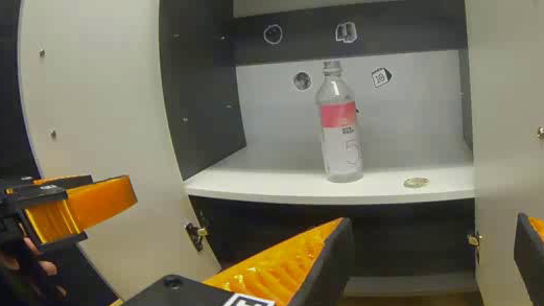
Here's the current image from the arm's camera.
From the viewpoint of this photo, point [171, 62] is 514 millimetres away.
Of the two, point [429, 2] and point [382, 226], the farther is point [382, 226].
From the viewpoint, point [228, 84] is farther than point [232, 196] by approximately 159 millimetres.
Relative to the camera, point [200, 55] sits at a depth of 581 millimetres.
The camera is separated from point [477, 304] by 503 millimetres.
